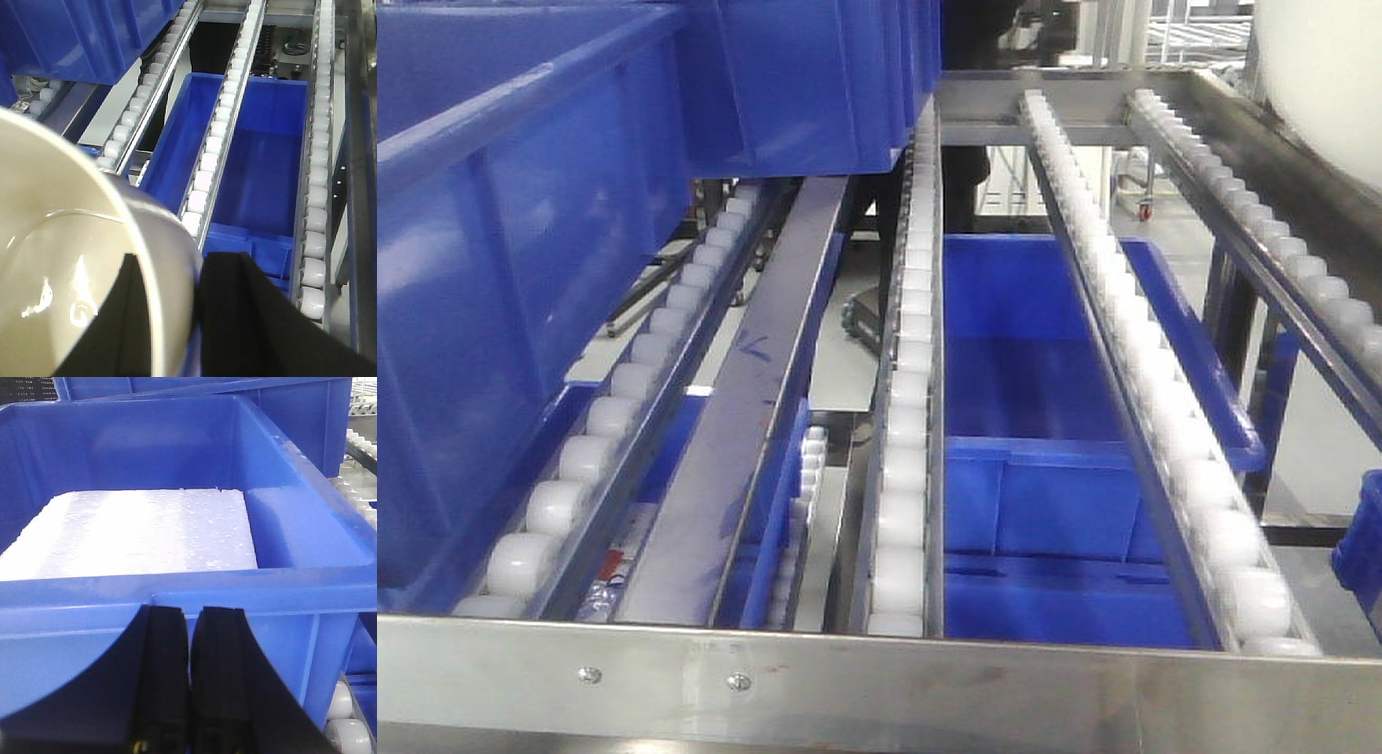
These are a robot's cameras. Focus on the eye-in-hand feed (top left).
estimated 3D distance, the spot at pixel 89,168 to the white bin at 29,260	9.7 centimetres
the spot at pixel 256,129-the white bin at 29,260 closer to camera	The white bin at 29,260
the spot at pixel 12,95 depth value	64.0 centimetres
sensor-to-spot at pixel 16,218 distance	16.6 centimetres
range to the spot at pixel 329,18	79.4 centimetres
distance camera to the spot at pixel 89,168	9.7 centimetres
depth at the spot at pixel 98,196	14.5 centimetres
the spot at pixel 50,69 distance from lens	63.3 centimetres
